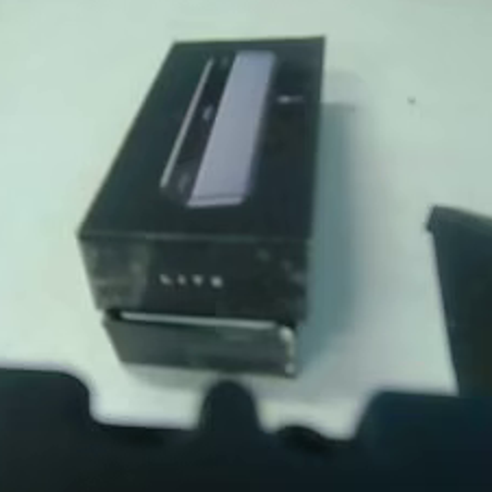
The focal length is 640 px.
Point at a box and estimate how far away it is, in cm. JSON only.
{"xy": [199, 223], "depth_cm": 15.0}
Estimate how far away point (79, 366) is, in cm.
18.2
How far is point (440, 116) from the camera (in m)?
0.224
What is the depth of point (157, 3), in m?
0.297
